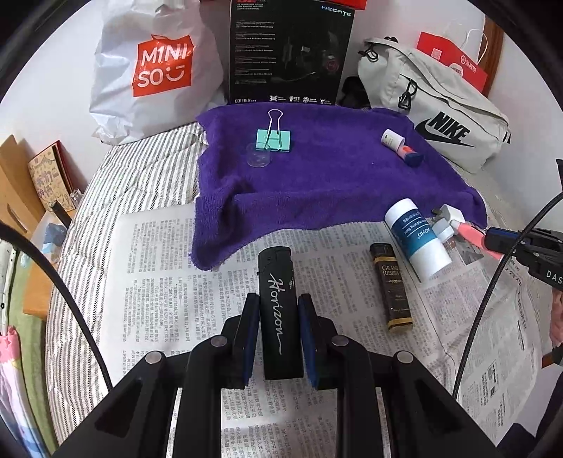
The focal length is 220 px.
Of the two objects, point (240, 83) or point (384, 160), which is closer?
point (384, 160)

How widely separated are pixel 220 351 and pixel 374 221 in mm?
187

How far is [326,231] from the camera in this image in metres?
0.193

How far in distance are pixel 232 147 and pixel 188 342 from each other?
0.204 metres

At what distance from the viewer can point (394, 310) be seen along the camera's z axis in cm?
14.3

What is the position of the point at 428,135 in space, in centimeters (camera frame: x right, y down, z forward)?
(29.4, -21.5, 30.7)

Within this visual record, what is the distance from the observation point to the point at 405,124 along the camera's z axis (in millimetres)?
298

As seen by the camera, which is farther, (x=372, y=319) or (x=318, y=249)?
(x=318, y=249)

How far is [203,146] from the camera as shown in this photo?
263 millimetres

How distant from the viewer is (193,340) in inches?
5.16

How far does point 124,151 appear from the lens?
0.260m

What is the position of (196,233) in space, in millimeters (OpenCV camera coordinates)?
(-53, -7, 135)

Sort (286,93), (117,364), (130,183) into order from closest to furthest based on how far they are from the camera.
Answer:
1. (117,364)
2. (130,183)
3. (286,93)

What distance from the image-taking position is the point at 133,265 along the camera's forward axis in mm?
157

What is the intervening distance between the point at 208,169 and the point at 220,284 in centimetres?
9.9

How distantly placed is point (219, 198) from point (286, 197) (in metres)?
0.051

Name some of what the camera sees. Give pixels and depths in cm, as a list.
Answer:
- black lighter (280, 309): 11.5 cm
- binder clip (273, 140): 24.5 cm
- purple towel (327, 175): 23.1 cm
- newspaper (168, 274): 15.6 cm

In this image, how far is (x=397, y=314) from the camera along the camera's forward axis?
0.140 metres
